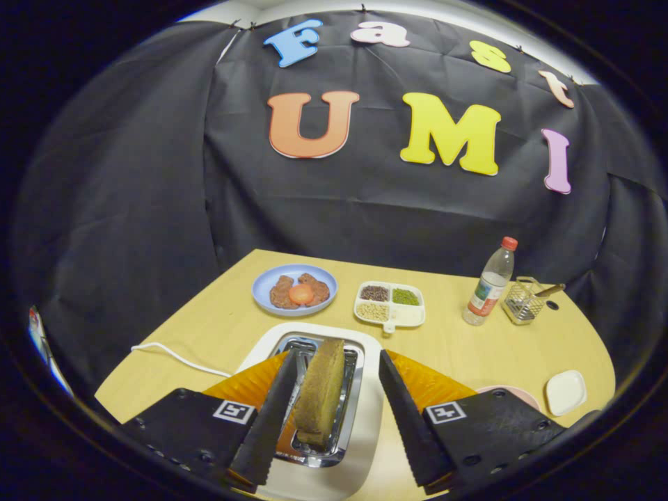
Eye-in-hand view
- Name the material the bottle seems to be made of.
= Clear plastic
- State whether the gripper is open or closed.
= The gripper is partly open, with its two fingers apart on either side of the bread.
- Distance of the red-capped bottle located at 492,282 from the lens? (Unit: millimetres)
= 371
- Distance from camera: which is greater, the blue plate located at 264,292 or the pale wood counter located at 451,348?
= blue plate
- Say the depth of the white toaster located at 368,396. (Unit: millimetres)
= 135
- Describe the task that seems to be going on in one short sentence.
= The gripper seems to be putting a slice of bread into a toaster or taking it out.
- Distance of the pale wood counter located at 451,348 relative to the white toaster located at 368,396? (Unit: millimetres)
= 321
